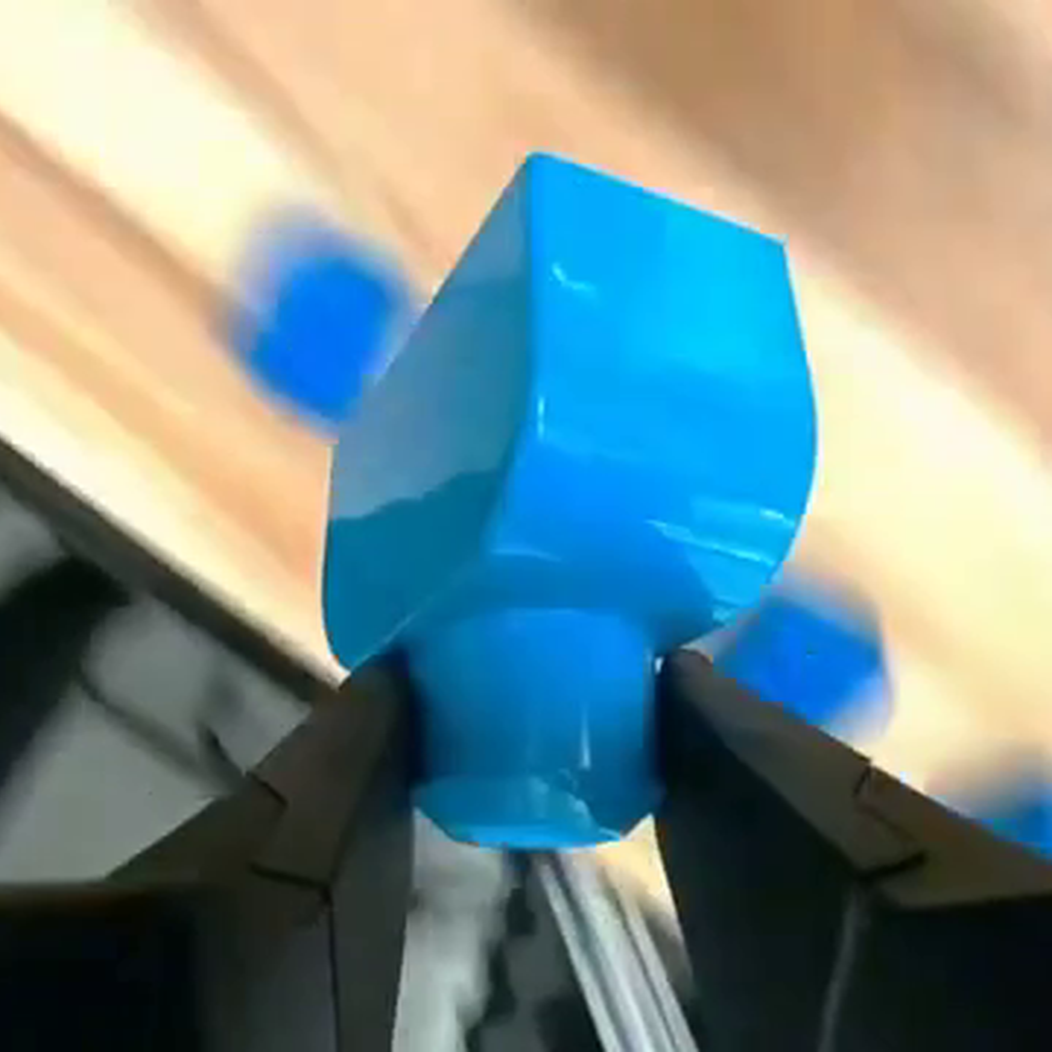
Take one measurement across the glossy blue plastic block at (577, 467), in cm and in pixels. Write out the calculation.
Physical span ~ 6.5 cm
Edges: (421, 764), (711, 216)
Span in pixels = sqrt((711 - 421)**2 + (764 - 216)**2) = 620 px
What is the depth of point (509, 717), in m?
0.091
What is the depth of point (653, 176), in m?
0.177
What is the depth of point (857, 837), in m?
0.064
